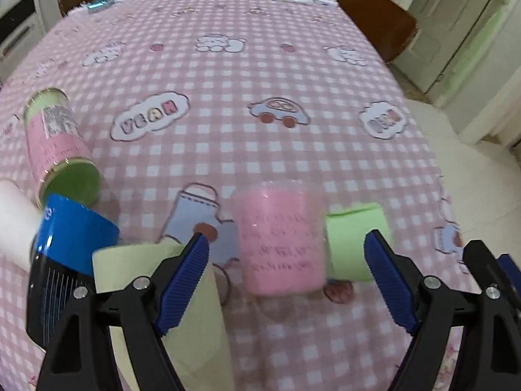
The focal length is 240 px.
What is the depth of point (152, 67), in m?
0.266
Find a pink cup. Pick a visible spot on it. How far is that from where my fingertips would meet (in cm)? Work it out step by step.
Where the fingertips would meet: at (284, 233), depth ≈ 13.1 cm
Pink cup: at (278, 217), depth ≈ 14.1 cm
Forward = object depth - fingertip depth = 14.1 - 13.1 = 1.0 cm
Right of the fingertips ≈ -0.4 cm
Down from the fingertips ≈ -0.7 cm
Straight-line distance = sqrt(forward^2 + right^2 + down^2) = sqrt(1.0^2 + (-0.4)^2 + (-0.7)^2) = 1.3 cm
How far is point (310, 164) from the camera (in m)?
0.235
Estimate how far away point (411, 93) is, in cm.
178.0
